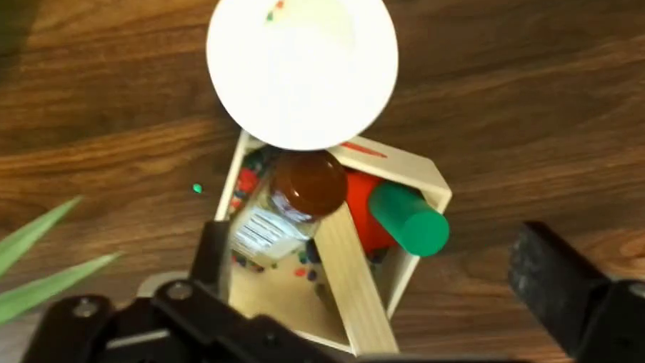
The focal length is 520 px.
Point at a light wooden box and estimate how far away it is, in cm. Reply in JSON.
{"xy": [269, 293], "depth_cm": 37.8}
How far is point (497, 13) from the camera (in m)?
0.333
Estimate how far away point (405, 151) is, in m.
0.367
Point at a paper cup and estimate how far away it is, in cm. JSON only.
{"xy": [301, 32], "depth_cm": 24.6}
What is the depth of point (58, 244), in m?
0.423
